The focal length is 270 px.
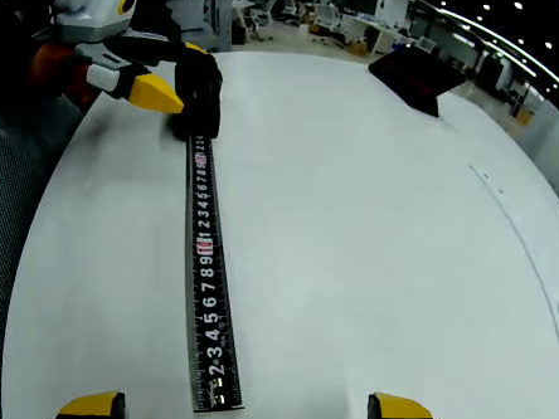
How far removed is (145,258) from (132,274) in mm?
15

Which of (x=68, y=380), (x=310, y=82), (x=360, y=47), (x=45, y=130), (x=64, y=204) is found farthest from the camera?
(x=360, y=47)

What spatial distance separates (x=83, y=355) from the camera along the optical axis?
0.370 feet

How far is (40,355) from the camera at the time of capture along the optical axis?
10.3 cm

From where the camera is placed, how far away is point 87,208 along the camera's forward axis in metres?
0.187

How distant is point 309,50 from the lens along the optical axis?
319.8 cm

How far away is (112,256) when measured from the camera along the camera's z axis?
16.1cm

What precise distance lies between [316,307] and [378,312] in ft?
0.145

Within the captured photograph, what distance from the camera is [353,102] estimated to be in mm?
357

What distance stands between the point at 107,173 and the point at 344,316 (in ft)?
0.781

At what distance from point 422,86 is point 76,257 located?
23.70 inches

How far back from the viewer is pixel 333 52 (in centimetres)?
326.4

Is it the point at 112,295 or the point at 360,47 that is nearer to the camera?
the point at 112,295

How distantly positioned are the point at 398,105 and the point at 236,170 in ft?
1.054

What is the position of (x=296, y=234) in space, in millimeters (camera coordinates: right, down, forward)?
(12, 18, 192)

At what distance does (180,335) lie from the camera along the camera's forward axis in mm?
134

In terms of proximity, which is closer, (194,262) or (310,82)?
(194,262)

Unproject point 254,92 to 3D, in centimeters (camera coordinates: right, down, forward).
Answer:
(-2.8, -16.1, 33.8)

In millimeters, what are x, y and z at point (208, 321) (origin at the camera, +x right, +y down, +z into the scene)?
(-37, 59, 129)

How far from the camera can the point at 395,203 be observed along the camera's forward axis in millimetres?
231

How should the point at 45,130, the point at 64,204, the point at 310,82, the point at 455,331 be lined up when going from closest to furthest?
the point at 455,331
the point at 64,204
the point at 45,130
the point at 310,82

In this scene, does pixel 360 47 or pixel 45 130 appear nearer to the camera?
pixel 45 130

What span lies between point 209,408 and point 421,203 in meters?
0.246
